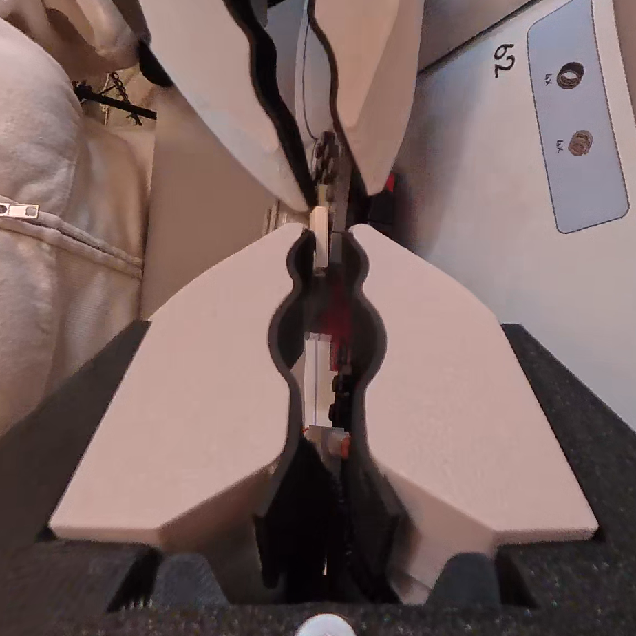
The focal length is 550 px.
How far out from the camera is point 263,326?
3.74 inches

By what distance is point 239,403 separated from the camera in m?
0.082

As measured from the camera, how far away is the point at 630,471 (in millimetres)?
72

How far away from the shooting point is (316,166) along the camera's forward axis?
14.9cm

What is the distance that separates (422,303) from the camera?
100 millimetres

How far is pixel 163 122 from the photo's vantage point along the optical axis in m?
0.387

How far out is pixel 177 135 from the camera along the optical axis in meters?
0.359

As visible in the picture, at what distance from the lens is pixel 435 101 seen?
0.163 meters
